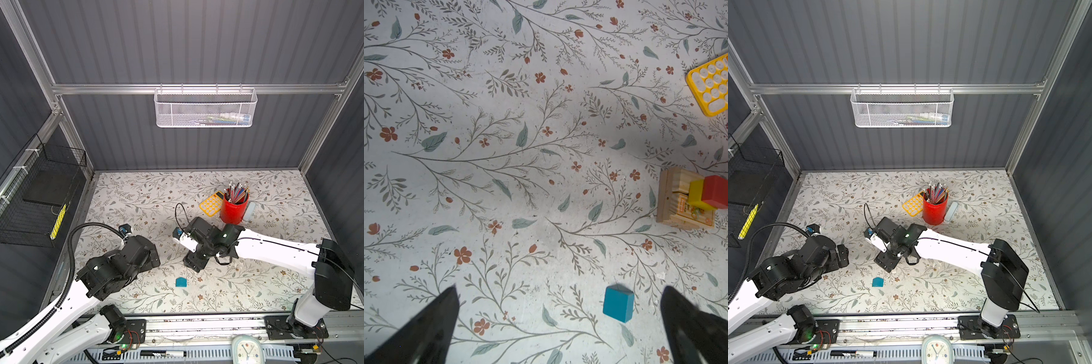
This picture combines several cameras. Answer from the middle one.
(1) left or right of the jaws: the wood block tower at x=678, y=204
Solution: Right
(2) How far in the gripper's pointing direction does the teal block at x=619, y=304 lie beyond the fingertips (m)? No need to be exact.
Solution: 0.10 metres
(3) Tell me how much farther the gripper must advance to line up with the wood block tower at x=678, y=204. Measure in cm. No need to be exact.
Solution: 16 centimetres
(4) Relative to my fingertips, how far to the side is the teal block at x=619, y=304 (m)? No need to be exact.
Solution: Right 0.08 metres
